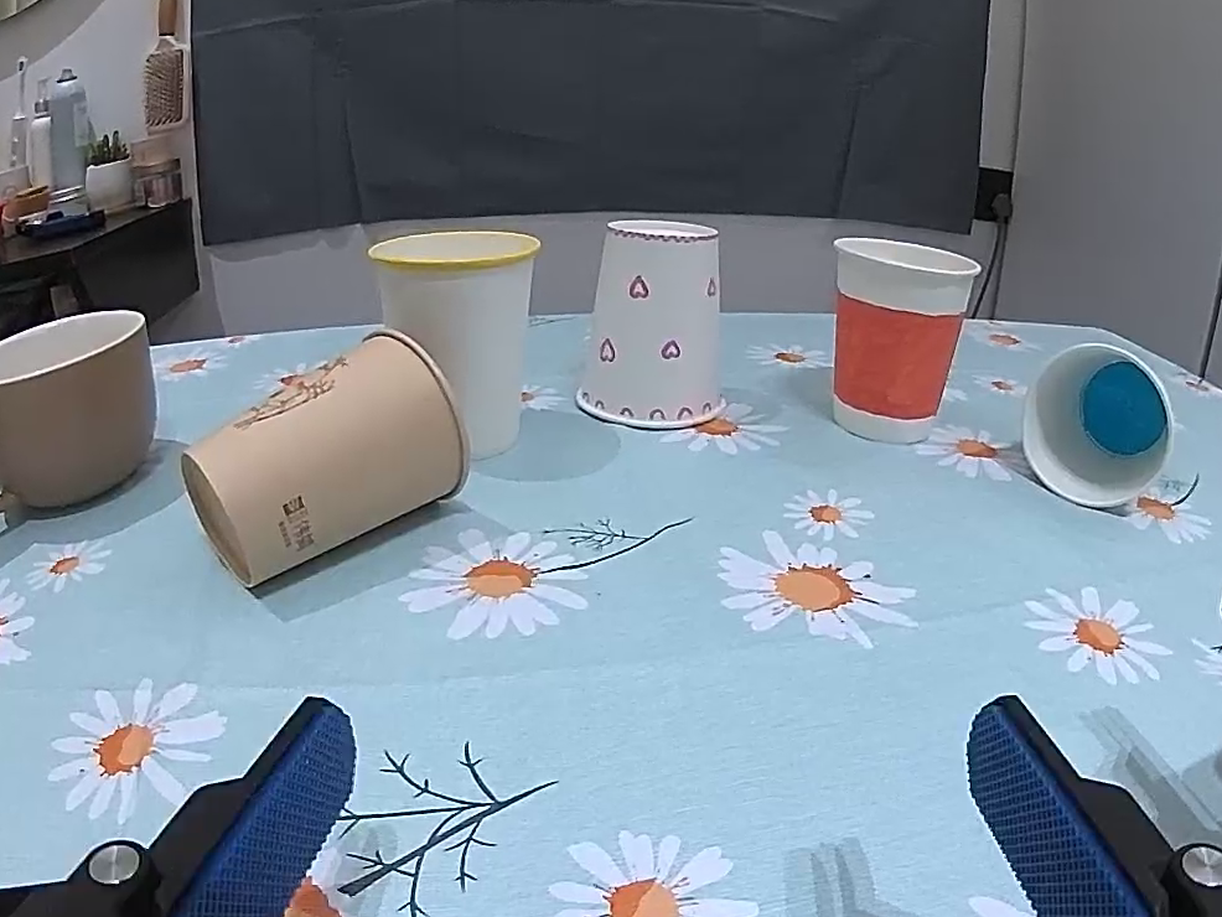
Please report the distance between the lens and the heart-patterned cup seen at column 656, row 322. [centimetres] About 34.6 cm.
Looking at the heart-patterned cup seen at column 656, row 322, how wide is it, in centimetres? About 6.0 cm.
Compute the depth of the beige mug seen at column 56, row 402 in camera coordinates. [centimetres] About 23.5 cm.
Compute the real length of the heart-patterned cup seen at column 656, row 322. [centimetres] About 9.8 cm.
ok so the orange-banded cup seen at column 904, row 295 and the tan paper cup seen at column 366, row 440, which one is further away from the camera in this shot The orange-banded cup.
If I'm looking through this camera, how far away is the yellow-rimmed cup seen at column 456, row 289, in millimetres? About 280 mm.
